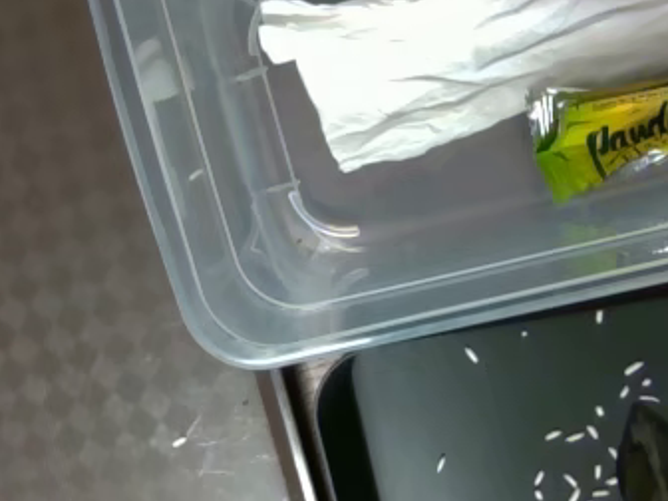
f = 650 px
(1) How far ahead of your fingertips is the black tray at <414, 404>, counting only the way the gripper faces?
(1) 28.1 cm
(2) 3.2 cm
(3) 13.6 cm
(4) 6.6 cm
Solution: (3) 13.6 cm
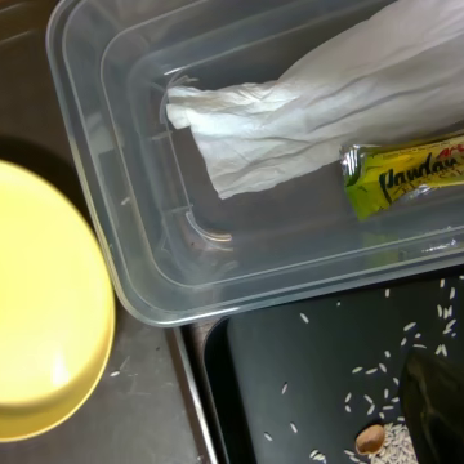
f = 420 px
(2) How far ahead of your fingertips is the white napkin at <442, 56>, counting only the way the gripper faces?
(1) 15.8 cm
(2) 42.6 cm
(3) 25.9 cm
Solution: (1) 15.8 cm
